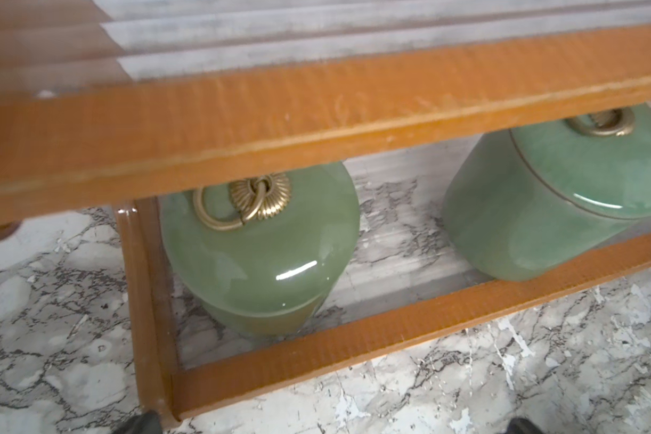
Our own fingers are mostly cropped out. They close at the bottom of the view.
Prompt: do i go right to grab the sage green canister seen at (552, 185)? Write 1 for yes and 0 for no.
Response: 1

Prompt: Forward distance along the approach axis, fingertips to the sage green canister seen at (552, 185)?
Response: Estimated 7.9 centimetres.

